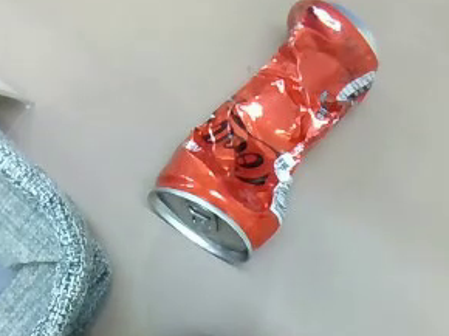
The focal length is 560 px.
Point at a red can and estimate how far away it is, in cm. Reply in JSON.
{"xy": [220, 191], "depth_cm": 23.1}
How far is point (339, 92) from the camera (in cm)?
25.5
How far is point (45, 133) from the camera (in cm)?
26.2
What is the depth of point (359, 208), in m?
0.28
